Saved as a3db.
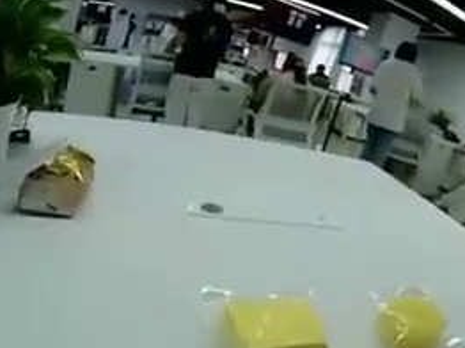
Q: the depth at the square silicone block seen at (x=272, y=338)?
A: Approx. 306 millimetres.
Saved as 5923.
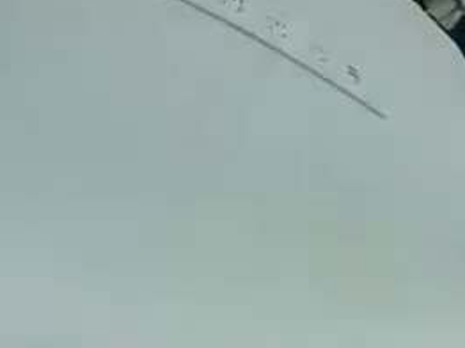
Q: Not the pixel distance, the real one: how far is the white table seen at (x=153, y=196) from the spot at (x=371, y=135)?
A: Approx. 193 millimetres.
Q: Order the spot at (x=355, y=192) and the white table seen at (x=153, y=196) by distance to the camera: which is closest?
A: The white table seen at (x=153, y=196).
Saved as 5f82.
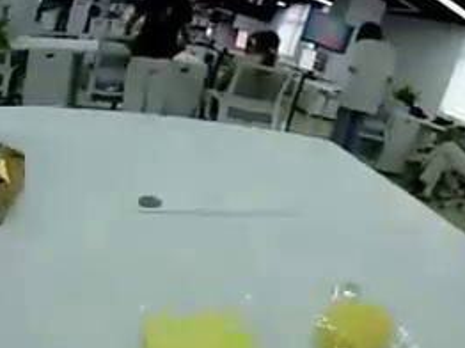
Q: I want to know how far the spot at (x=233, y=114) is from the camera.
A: Approx. 2953 millimetres.
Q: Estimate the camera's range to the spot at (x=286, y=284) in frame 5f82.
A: Approx. 445 millimetres.
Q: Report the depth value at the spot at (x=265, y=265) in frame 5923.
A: Approx. 165 millimetres.
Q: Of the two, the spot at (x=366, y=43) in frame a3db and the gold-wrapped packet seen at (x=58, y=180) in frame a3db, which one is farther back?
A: The spot at (x=366, y=43) in frame a3db.
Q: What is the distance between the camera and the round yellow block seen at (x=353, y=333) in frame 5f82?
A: Approx. 326 millimetres.
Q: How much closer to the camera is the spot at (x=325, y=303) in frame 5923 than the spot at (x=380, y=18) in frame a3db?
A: 5748 millimetres.
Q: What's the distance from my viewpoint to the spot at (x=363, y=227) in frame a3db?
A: Approx. 703 millimetres.
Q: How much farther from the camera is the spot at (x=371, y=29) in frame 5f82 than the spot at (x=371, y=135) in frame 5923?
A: 3017 millimetres.
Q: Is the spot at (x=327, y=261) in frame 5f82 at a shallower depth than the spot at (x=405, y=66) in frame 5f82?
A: Yep.
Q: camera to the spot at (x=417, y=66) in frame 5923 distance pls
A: Approx. 471 millimetres.
